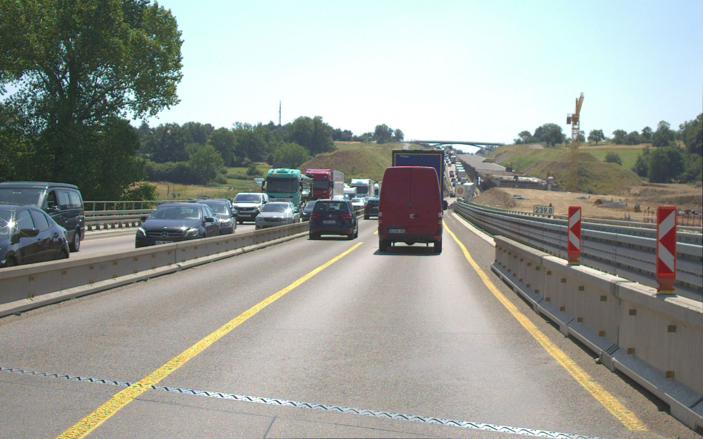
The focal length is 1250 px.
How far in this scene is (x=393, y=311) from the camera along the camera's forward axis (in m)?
17.7

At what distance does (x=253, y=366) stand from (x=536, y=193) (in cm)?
2312

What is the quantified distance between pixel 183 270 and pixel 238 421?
1726 centimetres

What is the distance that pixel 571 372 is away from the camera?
1152 centimetres

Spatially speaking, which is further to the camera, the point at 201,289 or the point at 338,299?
the point at 201,289

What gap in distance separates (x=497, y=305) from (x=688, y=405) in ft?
33.5

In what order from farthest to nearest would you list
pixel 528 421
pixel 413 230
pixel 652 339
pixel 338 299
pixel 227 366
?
pixel 413 230
pixel 338 299
pixel 227 366
pixel 652 339
pixel 528 421

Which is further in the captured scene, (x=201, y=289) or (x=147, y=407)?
(x=201, y=289)

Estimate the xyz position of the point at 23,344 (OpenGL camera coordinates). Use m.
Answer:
(-3.38, -1.33, -13.01)

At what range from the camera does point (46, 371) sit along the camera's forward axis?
11026 millimetres

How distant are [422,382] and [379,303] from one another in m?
8.30

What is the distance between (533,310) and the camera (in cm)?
1824

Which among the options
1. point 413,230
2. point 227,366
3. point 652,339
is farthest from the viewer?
point 413,230

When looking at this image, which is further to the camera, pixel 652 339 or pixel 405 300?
pixel 405 300

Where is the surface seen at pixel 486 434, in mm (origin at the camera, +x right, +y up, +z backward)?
(911, -1443, -8299)

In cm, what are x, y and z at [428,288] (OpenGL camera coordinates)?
(141, -130, -2233)

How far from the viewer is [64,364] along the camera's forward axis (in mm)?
11429

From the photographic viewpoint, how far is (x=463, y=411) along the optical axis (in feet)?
30.0

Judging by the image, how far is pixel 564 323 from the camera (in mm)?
15767

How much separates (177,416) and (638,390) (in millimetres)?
3917

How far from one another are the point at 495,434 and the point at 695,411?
4.54ft

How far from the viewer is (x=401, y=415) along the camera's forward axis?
901 cm

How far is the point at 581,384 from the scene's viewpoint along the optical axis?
10763mm
